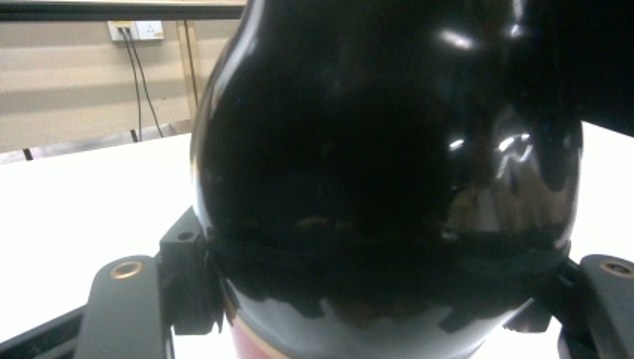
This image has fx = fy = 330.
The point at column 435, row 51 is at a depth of 2.0 inches.
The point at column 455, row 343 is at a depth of 2.8 inches.
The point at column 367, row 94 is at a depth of 2.0 inches.
